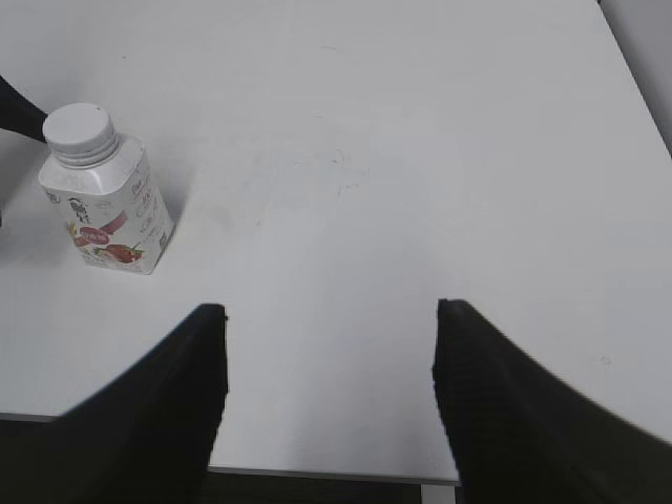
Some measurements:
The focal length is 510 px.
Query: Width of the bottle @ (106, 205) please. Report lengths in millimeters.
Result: I'd estimate 63 mm.
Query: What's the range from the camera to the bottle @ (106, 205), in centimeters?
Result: It's 31.8 cm away.
